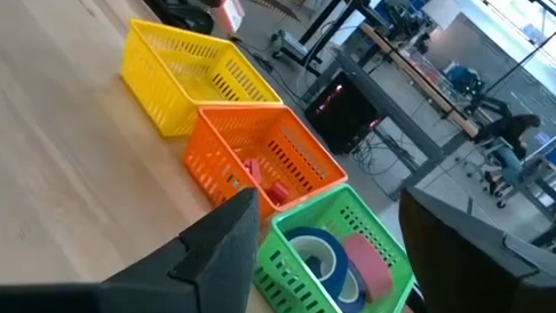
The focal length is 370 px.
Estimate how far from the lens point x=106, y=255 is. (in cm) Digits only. 24
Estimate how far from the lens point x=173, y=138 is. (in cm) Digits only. 36
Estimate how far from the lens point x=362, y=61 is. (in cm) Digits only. 308
